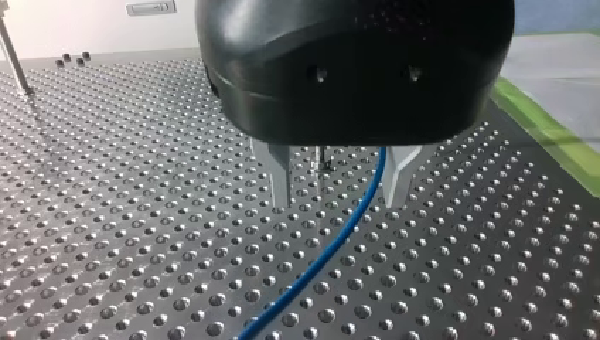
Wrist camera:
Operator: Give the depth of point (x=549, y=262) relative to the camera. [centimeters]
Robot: 26.7
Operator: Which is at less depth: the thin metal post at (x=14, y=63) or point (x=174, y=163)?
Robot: point (x=174, y=163)
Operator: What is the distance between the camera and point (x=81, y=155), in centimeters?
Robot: 40.2
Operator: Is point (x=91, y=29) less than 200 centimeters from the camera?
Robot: yes
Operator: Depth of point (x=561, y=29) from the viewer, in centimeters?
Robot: 81.6
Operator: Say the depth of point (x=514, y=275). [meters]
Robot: 0.256
